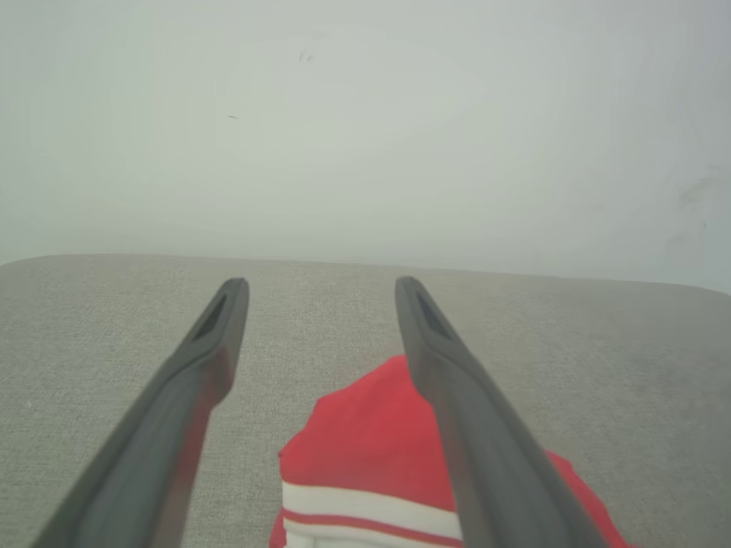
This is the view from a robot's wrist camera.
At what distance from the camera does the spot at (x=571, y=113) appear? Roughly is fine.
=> The depth is 62 cm.
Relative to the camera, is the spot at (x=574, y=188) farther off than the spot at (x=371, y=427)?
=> Yes.
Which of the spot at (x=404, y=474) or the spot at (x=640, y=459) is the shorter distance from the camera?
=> Going with the spot at (x=404, y=474).
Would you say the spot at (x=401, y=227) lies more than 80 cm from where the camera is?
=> No.
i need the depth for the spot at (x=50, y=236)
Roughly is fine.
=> Depth: 59 cm.
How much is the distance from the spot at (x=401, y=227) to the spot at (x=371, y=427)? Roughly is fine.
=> Looks like 45 cm.
